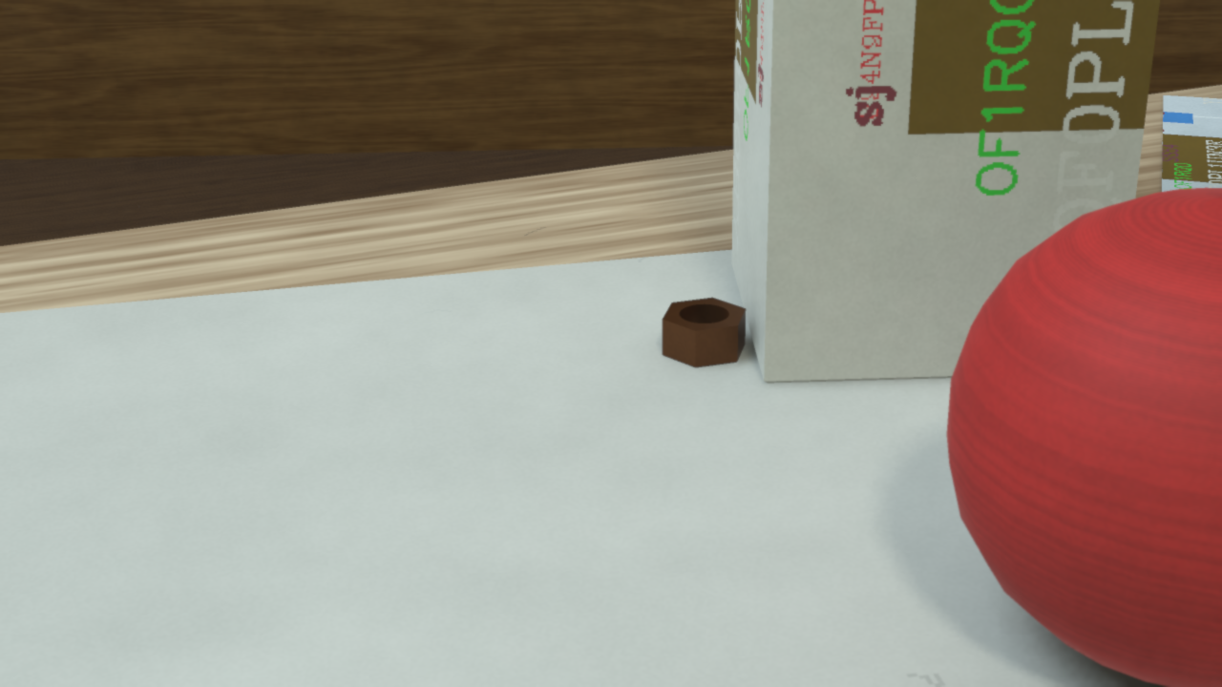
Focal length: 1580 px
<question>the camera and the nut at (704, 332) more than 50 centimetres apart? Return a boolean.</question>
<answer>false</answer>
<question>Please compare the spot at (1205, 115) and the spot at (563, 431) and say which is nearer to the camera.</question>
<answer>the spot at (563, 431)</answer>
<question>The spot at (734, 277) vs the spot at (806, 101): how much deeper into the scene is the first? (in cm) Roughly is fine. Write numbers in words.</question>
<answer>eight centimetres</answer>
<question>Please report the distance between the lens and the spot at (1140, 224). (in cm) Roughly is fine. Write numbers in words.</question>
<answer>twenty-one centimetres</answer>
